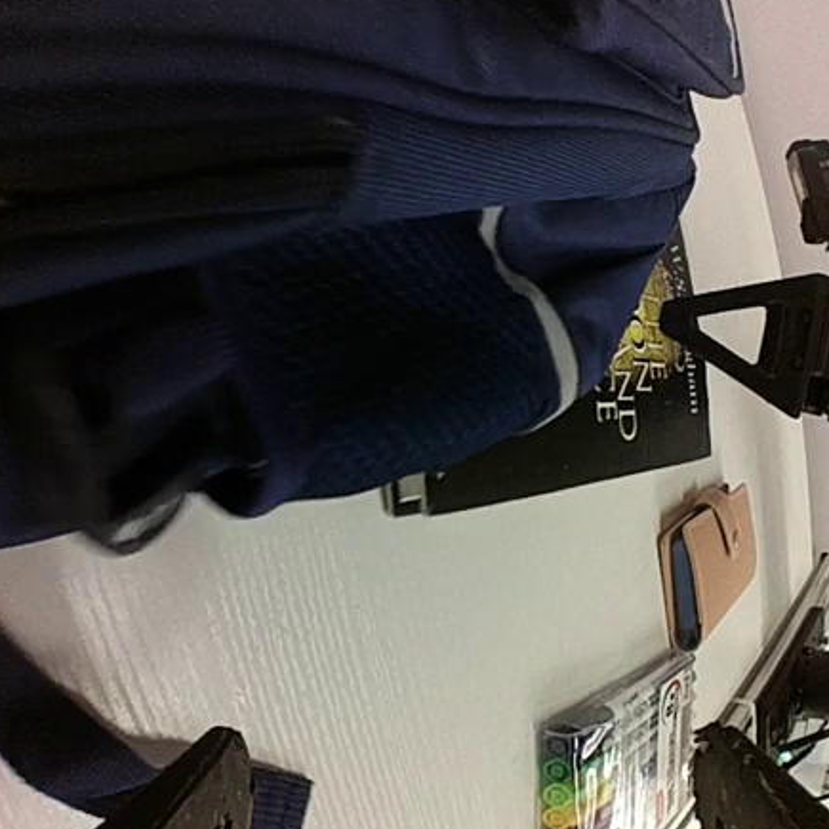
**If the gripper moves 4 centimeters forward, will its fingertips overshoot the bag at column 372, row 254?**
No.

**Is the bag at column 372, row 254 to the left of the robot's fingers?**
Yes.

